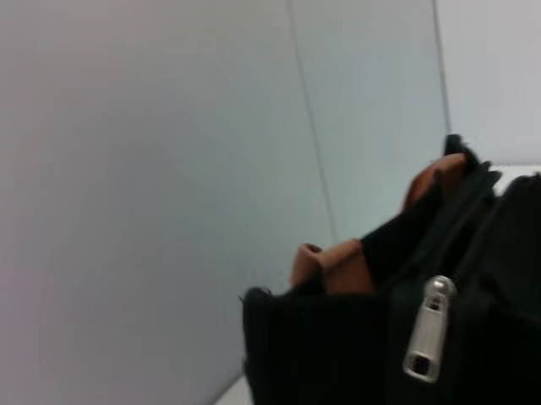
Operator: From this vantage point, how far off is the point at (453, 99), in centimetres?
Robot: 88.1 centimetres.
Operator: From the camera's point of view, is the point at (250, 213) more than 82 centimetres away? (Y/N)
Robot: N.
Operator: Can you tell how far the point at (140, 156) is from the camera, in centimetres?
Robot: 41.2 centimetres.
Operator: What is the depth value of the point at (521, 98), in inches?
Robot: 32.7 inches.
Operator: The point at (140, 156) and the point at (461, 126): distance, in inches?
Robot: 25.8 inches.
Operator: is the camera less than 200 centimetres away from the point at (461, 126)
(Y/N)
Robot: Y.
